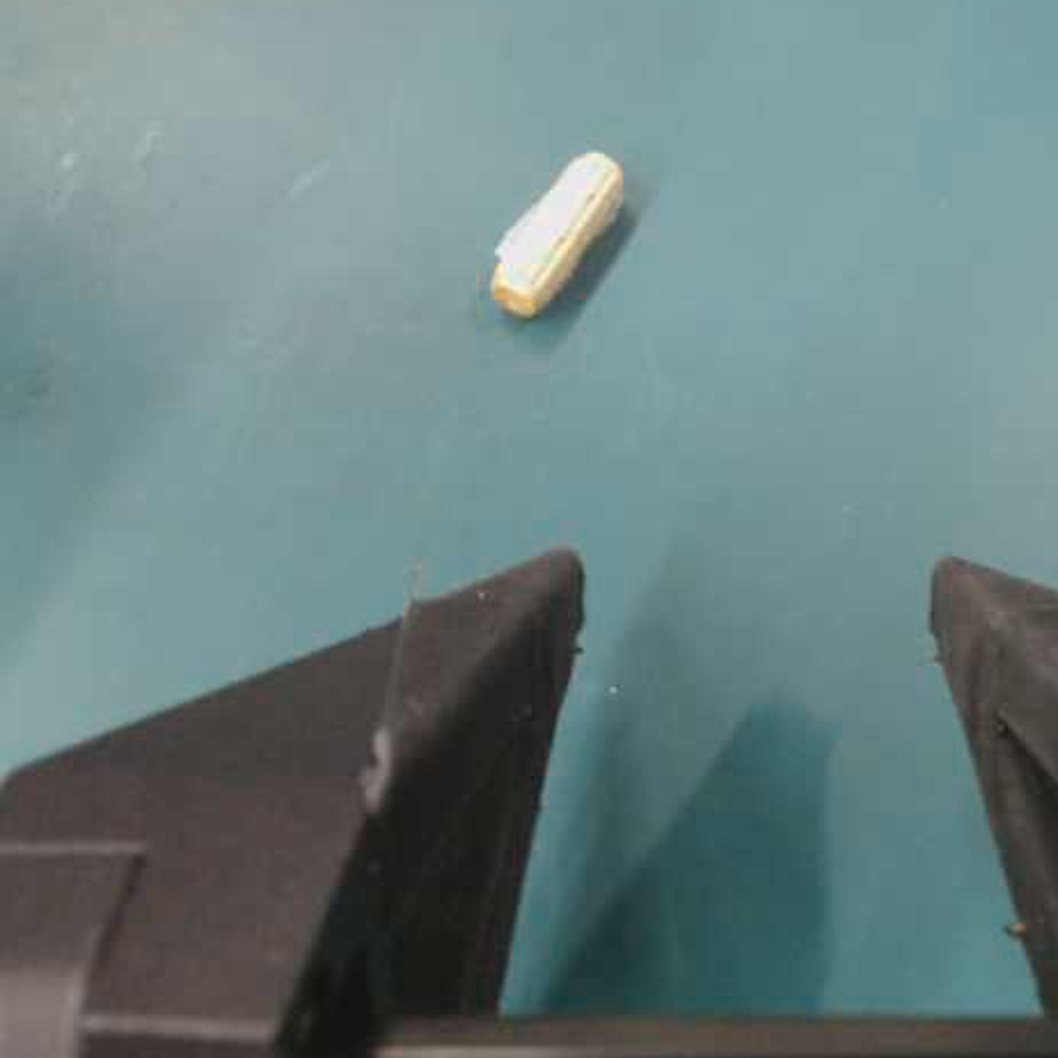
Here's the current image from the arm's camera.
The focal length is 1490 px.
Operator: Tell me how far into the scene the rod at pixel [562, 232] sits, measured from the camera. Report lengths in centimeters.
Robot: 18.9 centimeters.
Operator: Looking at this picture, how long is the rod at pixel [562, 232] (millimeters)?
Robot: 25 millimeters.
